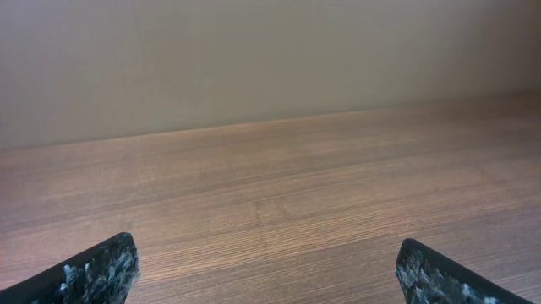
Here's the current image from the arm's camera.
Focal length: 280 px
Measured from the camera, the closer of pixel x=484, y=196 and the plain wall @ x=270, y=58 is pixel x=484, y=196.
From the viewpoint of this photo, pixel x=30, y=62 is 0.481 meters away.
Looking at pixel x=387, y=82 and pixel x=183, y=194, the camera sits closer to pixel x=183, y=194.
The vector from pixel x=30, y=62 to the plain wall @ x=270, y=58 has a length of 0.442 meters.
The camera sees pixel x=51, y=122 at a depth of 0.535 meters.
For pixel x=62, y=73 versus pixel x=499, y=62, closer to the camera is pixel x=62, y=73.
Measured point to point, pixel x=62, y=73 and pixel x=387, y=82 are 0.706 meters apart.
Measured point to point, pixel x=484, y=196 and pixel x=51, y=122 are 0.764 meters apart.
